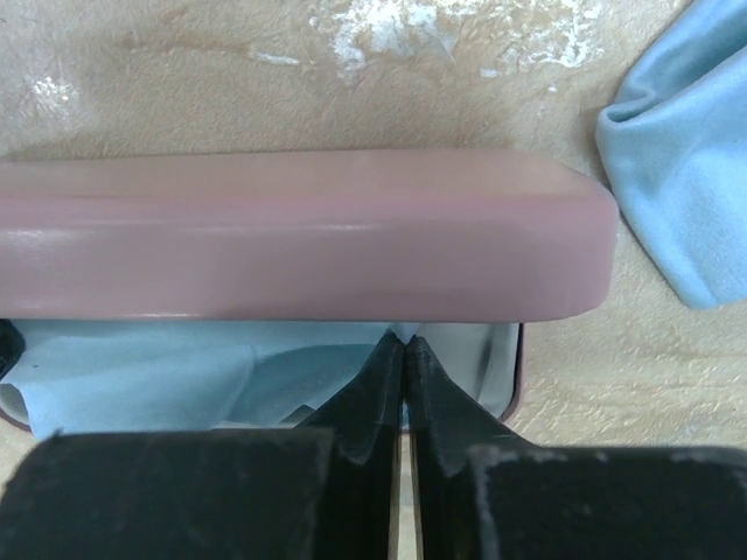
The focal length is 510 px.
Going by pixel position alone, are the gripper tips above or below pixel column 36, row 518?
The gripper tips appear above pixel column 36, row 518 in the image.

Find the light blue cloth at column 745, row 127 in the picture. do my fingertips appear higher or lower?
In the picture, the fingertips appear lower than the light blue cloth at column 745, row 127.

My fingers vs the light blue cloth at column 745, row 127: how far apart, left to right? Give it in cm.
I need to move sideways to line up with the light blue cloth at column 745, row 127, and the move is 8.1 cm to the right.

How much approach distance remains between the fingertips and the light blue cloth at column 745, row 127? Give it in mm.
The fingertips would come level with the light blue cloth at column 745, row 127 after a forward move of 25 mm.

